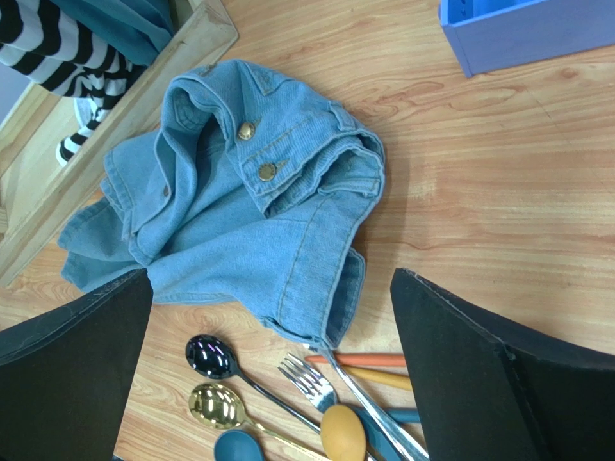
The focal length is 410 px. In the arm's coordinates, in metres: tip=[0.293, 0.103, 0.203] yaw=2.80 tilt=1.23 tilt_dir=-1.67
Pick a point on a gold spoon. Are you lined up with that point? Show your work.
Gold spoon: pixel (215, 404)
Where the gripper would land if it went straight down: (420, 309)
Gap right in the picture ~ -0.193 m
Gap up in the picture ~ -0.077 m
Picture right, in the arm's axes = (cos(yaw), sin(yaw)) = (cos(2.80), sin(2.80)) = (-0.942, 0.335)
Picture up, in the arm's axes = (-sin(yaw), cos(yaw)) = (-0.335, -0.942)
Move = gap right * picture right + gap up * picture up = -0.193 * (-0.942, 0.335) + (-0.077) * (-0.335, -0.942) = (0.208, 0.008) m
Goal = tip + move = (0.293, 0.103) + (0.208, 0.008) = (0.501, 0.111) m
Distance to move = sqrt(0.208**2 + 0.008**2) = 0.208 m
Lined up (within 0.02 m)? 0.208 >= 0.02, so no
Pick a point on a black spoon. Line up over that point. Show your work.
Black spoon: pixel (209, 354)
Where the gripper would land if it went straight down: (420, 309)
Gap right in the picture ~ -0.190 m
Gap up in the picture ~ -0.033 m
Picture right, in the arm's axes = (cos(yaw), sin(yaw)) = (cos(2.80), sin(2.80)) = (-0.942, 0.335)
Picture up, in the arm's axes = (-sin(yaw), cos(yaw)) = (-0.335, -0.942)
Move = gap right * picture right + gap up * picture up = -0.190 * (-0.942, 0.335) + (-0.033) * (-0.335, -0.942) = (0.190, -0.033) m
Goal = tip + move = (0.293, 0.103) + (0.190, -0.033) = (0.483, 0.070) m
Distance to move = sqrt(0.190**2 + (-0.033)**2) = 0.193 m
Lined up already (within 0.02 m)? 0.193 >= 0.02, so no
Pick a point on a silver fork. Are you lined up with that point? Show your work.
Silver fork: pixel (315, 386)
Where the gripper would land if it went straight down: (420, 309)
Gap right in the picture ~ -0.089 m
Gap up in the picture ~ -0.056 m
Picture right, in the arm's axes = (cos(yaw), sin(yaw)) = (cos(2.80), sin(2.80)) = (-0.942, 0.335)
Picture up, in the arm's axes = (-sin(yaw), cos(yaw)) = (-0.335, -0.942)
Move = gap right * picture right + gap up * picture up = -0.089 * (-0.942, 0.335) + (-0.056) * (-0.335, -0.942) = (0.103, 0.023) m
Goal = tip + move = (0.293, 0.103) + (0.103, 0.023) = (0.396, 0.126) m
Distance to move = sqrt(0.103**2 + 0.023**2) = 0.106 m
Lined up (within 0.02 m)? 0.106 >= 0.02, so no
